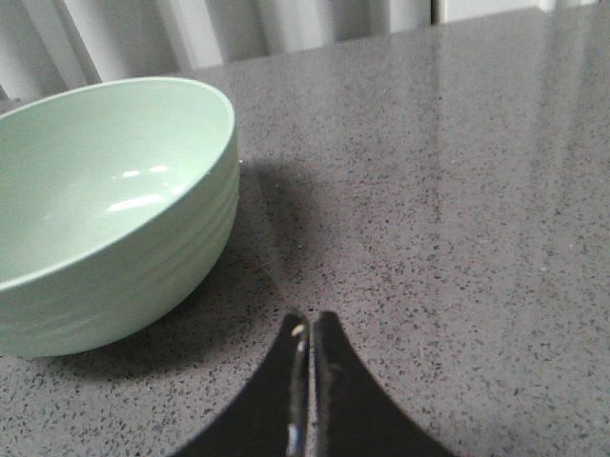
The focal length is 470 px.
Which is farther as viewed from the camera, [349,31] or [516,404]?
[349,31]

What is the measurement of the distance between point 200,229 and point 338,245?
0.357 ft

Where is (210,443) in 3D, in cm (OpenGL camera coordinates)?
(-1.3, -3.0, -6.3)

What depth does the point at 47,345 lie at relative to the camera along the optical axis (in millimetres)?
207

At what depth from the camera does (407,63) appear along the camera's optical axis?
501mm

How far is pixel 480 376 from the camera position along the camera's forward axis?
0.720 feet

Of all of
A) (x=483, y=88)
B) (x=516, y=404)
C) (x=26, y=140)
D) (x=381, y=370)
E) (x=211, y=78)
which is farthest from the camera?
(x=211, y=78)

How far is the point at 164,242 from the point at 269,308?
9.0 centimetres

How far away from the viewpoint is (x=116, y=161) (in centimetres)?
34.1

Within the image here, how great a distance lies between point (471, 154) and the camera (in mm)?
354

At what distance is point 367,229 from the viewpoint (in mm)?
309

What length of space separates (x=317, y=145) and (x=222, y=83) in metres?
0.201

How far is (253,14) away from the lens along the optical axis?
575 millimetres

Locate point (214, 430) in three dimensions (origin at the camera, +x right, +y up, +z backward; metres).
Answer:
(-0.013, -0.030, -0.066)

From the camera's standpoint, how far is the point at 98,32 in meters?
0.568

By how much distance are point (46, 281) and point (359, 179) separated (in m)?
0.231

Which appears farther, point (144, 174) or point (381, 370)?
point (144, 174)

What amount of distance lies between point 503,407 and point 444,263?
90mm

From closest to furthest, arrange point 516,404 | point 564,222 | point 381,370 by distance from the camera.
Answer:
point 516,404 < point 381,370 < point 564,222

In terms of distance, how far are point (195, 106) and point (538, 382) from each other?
24.8cm

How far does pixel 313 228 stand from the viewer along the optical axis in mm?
320

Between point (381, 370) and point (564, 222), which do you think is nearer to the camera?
point (381, 370)

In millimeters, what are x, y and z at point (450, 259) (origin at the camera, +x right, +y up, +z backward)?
(84, -24, -277)
